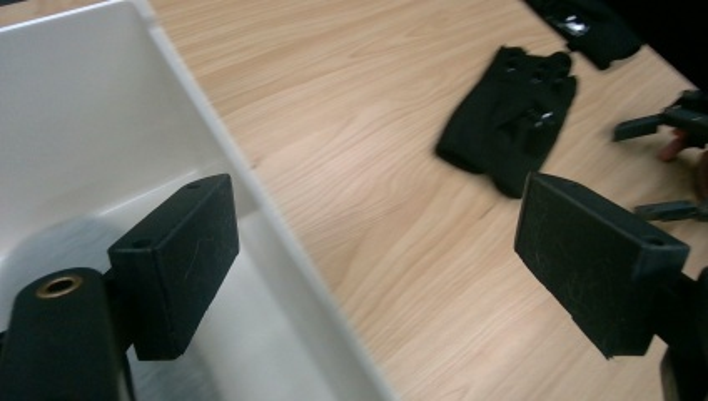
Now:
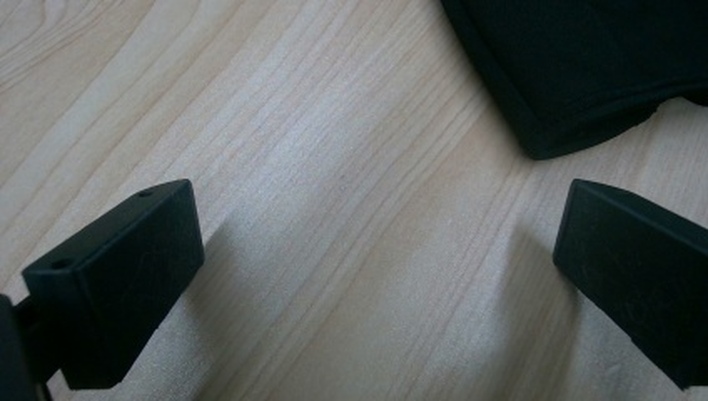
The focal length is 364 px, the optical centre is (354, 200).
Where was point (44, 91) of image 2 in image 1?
[389, 227]
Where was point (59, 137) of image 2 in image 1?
[394, 251]
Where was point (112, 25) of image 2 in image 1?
[414, 205]
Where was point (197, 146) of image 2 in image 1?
[441, 274]
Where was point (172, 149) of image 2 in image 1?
[433, 272]
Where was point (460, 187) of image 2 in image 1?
[526, 327]
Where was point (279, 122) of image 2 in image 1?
[471, 276]
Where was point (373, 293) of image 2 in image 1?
[490, 353]
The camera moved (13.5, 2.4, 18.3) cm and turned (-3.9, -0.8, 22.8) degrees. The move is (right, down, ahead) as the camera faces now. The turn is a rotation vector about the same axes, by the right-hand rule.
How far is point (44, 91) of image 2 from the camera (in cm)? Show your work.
Match in image 1: (389, 227)
Lens distortion: small
Corrected for the turn = (389, 227) rotated by (3.9, 0.8, -22.8) degrees = (397, 186)
Disparity in x = 397 − 44 = 353 px
Pixels from centre = 397 − 354 = 43 px
Depth = (focal length × move right − pixels from centre × move ahead) ÷ disparity = (364 × 13.5 − 43 × 18.3) ÷ 353 = (4914 − 786.9) ÷ 353 = 4127.1 ÷ 353 = 11.7 cm
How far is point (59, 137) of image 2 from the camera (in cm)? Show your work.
Match in image 1: (394, 251)
Lens distortion: small
Corrected for the turn = (394, 251) rotated by (3.9, 0.8, -22.8) degrees = (411, 206)
Disparity in x = 411 − 59 = 352 px
Pixels from centre = 411 − 354 = 57 px
Depth = (focal length × move right − pixels from centre × move ahead) ÷ disparity = (364 × 13.5 − 57 × 18.3) ÷ 352 = (4914 − 1043.1) ÷ 352 = 3870.9 ÷ 352 = 11.0 cm
